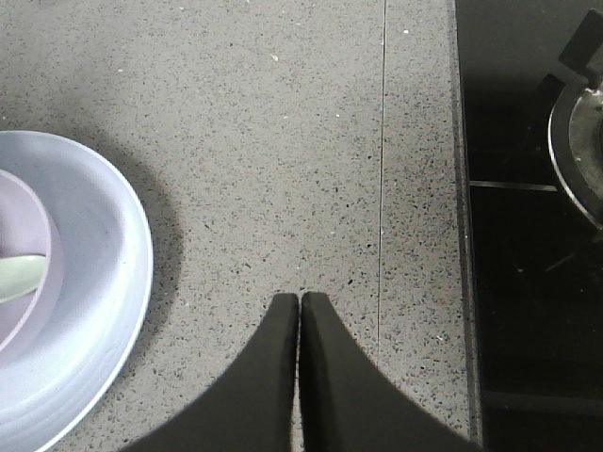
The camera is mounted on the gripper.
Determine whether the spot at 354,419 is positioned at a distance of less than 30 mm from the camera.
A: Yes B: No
B

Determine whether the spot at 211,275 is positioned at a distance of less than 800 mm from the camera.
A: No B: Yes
B

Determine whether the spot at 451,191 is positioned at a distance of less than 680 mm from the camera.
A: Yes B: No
A

